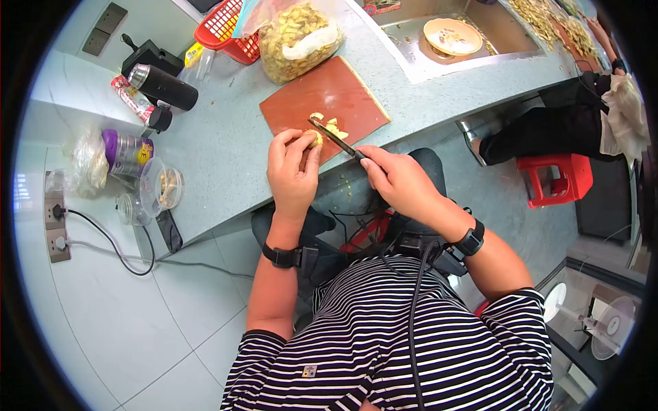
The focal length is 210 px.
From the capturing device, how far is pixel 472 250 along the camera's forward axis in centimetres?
26.2

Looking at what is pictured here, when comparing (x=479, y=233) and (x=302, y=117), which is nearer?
(x=479, y=233)

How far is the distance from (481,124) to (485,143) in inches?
6.51

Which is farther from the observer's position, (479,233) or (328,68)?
(328,68)

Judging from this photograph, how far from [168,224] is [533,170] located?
6.973ft

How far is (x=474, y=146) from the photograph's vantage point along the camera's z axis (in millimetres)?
1008

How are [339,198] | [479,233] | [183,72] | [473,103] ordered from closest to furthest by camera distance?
[479,233], [473,103], [183,72], [339,198]

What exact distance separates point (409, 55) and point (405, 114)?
0.423 meters

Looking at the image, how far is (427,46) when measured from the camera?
0.550m

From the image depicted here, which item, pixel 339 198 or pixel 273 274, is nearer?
pixel 273 274

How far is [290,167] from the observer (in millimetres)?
312

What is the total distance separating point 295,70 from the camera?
1.127ft

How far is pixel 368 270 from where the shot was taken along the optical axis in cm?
40.8

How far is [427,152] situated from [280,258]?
0.511 metres

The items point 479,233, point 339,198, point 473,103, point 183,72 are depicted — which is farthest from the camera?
point 339,198

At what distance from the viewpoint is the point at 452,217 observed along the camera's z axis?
27.5 centimetres

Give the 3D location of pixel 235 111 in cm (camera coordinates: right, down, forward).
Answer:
(-22.9, -20.0, 41.2)

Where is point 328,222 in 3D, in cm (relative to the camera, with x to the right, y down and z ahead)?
(-3.6, 12.0, 107.9)

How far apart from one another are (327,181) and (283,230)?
2.678ft

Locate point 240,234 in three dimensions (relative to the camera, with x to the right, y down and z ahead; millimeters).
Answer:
(-456, 169, 925)

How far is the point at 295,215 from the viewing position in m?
0.355

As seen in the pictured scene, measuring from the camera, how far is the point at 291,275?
14.90 inches

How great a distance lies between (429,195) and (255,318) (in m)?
0.381
